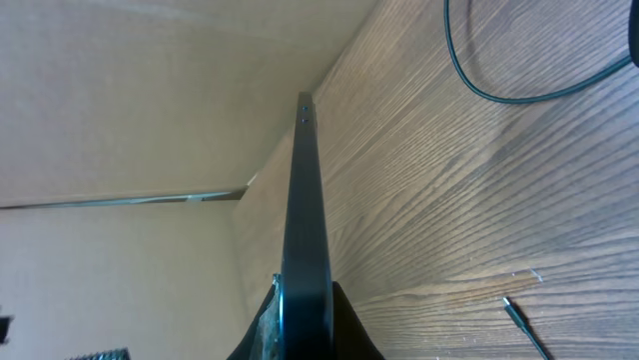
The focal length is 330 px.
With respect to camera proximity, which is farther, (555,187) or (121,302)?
(121,302)

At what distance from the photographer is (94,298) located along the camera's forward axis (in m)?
0.844

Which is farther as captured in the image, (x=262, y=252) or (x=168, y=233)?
(x=168, y=233)

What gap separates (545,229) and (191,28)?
1.514 ft

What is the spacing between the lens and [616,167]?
0.797 ft

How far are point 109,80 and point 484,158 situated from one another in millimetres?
510

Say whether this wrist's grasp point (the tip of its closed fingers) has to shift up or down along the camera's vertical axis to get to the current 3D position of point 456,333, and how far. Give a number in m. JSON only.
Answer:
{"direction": "down", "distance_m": 0.141}

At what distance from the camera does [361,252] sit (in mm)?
506

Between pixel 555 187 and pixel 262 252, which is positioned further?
pixel 262 252

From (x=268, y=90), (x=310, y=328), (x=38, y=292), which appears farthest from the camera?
(x=38, y=292)

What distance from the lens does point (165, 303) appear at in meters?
0.912

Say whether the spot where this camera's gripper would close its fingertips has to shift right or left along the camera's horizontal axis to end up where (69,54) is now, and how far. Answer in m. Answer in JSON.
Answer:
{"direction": "left", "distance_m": 0.317}

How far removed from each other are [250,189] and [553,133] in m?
0.761

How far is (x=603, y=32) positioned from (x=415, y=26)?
197 millimetres

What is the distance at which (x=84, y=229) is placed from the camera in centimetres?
90.4

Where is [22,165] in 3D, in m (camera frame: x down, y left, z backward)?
(-0.026, 0.579, -0.632)

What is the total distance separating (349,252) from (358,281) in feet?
0.156

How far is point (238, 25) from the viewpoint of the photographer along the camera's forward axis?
438mm

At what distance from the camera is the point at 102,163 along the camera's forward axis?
0.691 m

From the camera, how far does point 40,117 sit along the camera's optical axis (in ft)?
1.673

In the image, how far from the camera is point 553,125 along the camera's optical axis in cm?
27.6

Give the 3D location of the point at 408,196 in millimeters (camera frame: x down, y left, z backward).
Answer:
(23, -119, -419)

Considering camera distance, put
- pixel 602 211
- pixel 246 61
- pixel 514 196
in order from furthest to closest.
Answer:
pixel 246 61
pixel 514 196
pixel 602 211

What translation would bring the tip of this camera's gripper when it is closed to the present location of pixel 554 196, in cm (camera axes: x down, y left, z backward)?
(-1.9, -20.6, -18.4)

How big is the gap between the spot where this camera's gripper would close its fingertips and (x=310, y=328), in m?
0.034

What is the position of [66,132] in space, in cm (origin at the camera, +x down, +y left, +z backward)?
(-8.1, 43.7, -56.1)

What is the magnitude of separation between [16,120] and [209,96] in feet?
0.969
